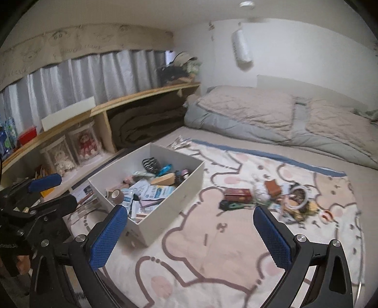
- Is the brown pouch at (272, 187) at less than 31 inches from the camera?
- Yes
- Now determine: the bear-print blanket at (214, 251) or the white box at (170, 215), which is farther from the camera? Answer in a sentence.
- The white box sits farther back.
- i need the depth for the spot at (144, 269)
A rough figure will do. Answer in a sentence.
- It's about 10 inches away.
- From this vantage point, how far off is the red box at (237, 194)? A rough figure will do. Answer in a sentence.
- Its depth is about 17 inches.
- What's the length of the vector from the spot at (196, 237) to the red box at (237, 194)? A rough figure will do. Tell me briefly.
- About 7 inches.
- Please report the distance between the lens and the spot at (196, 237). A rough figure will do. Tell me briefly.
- Close to 14 inches.
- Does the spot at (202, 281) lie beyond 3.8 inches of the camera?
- Yes
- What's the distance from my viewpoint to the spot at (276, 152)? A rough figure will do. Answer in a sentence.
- I'd estimate 29 inches.
